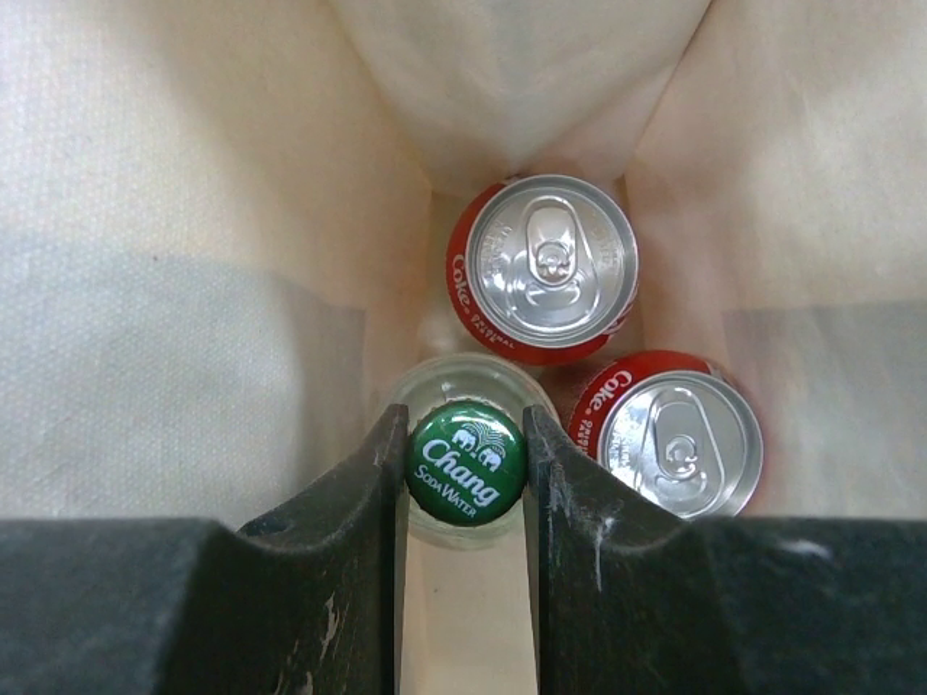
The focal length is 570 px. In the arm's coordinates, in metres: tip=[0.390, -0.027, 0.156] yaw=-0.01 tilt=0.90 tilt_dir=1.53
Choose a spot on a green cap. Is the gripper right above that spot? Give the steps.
Green cap: at (468, 459)
Spot straight below the gripper: (468, 415)
Offset right in the picture ≈ -0.001 m
Offset up in the picture ≈ -0.005 m
Picture right, in the arm's axes = (cos(yaw), sin(yaw)) = (cos(-0.01), sin(-0.01)) = (1.000, -0.010)
Picture up, in the arm's axes = (-sin(yaw), cos(yaw)) = (0.010, 1.000)
Move = offset right · picture right + offset up · picture up = -0.001 · (1.000, -0.010) + (-0.005) · (0.010, 1.000) = (-0.001, -0.005) m
New position = tip + move = (0.390, -0.027) + (-0.001, -0.005) = (0.389, -0.032) m
Length of the move = √((-0.001)² + (-0.005)²) = 0.005 m
Lined up (within 0.02 m)? 0.005 < 0.02, so yes
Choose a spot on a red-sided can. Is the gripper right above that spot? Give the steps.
Red-sided can: at (542, 249)
Spot straight below the gripper: (468, 415)
Offset right in the picture ≈ 0.025 m
Offset up in the picture ≈ 0.048 m
Picture right, in the arm's axes = (cos(yaw), sin(yaw)) = (cos(-0.01), sin(-0.01)) = (1.000, -0.010)
Picture up, in the arm's axes = (-sin(yaw), cos(yaw)) = (0.010, 1.000)
Move = offset right · picture right + offset up · picture up = 0.025 · (1.000, -0.010) + 0.048 · (0.010, 1.000) = (0.025, 0.048) m
New position = tip + move = (0.390, -0.027) + (0.025, 0.048) = (0.415, 0.021) m
Length of the move = √(0.025² + 0.048²) = 0.054 m
Lined up (within 0.02 m)? 0.054 ≥ 0.02, so no
